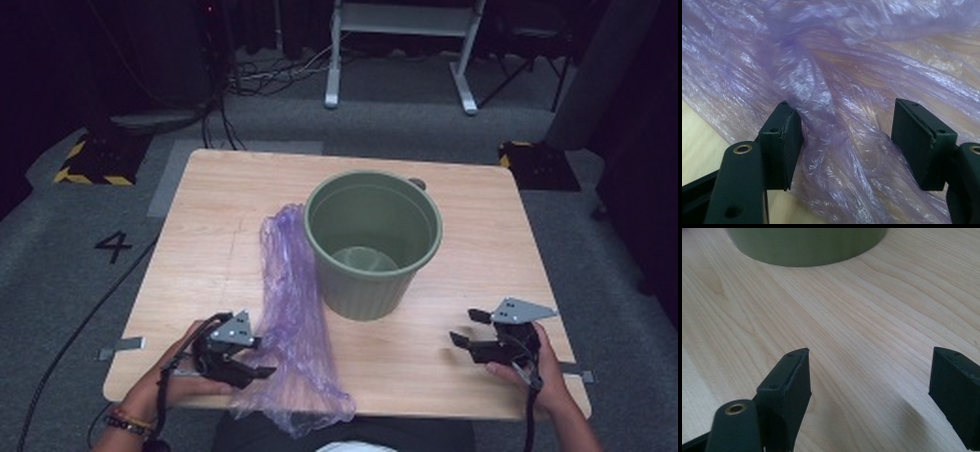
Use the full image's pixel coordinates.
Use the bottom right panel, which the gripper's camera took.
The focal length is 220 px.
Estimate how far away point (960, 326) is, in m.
0.149
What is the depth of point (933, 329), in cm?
14.7
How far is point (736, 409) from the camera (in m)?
0.064
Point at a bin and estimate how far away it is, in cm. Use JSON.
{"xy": [804, 244], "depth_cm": 16.6}
